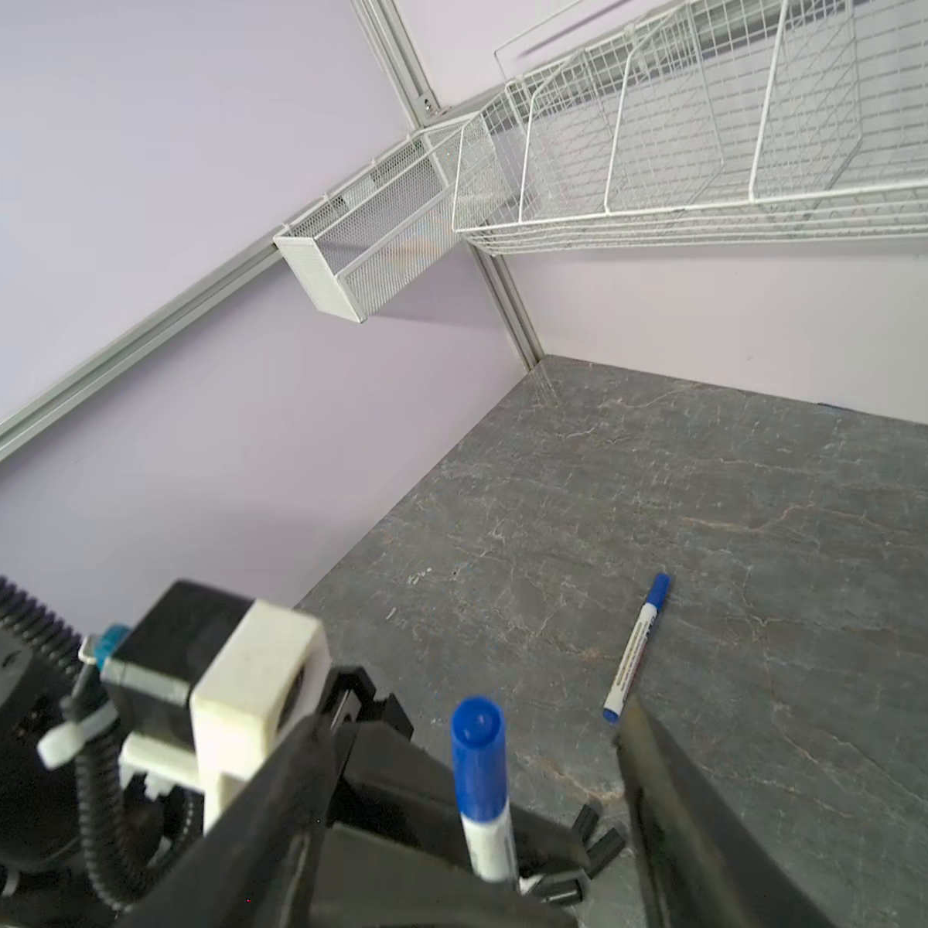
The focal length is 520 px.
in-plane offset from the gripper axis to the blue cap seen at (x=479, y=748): 0.2 centimeters right; 2.7 centimeters down
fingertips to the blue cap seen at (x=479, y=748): 3.2 centimeters
